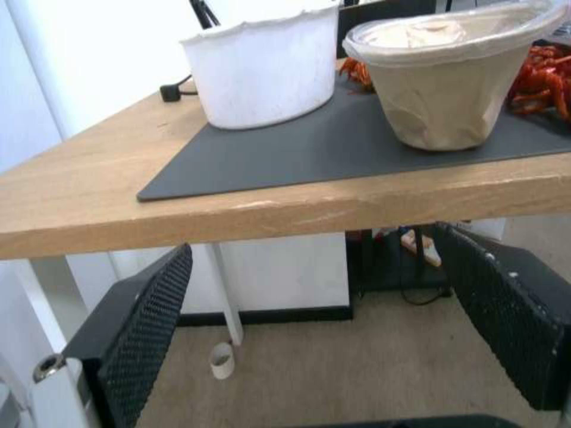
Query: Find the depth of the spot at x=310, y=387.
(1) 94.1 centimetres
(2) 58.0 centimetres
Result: (1)
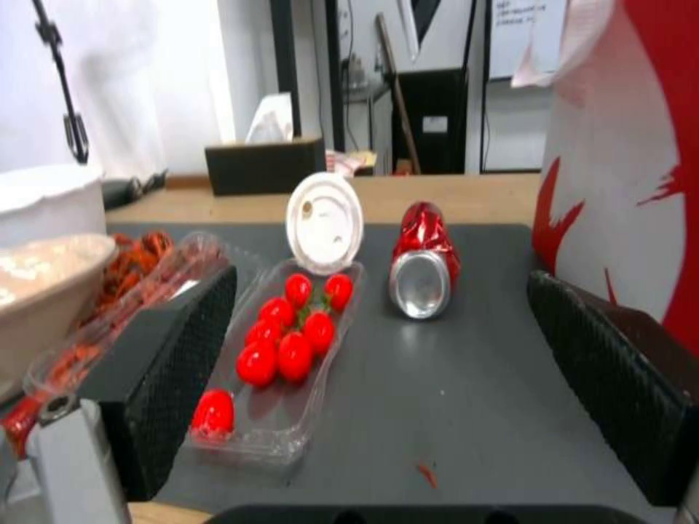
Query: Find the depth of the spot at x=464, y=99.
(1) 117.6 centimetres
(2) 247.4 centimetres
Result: (2)
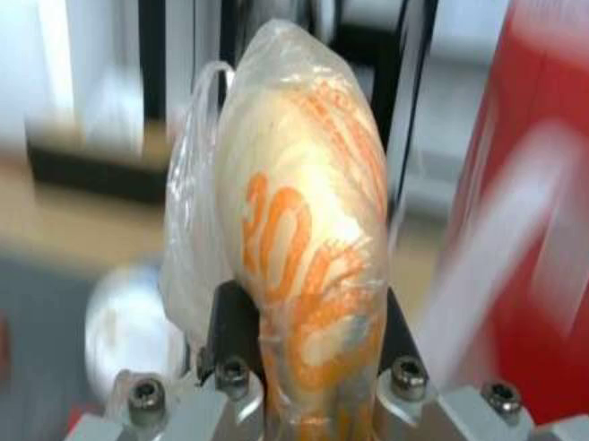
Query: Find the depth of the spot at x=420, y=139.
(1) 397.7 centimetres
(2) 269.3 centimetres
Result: (2)
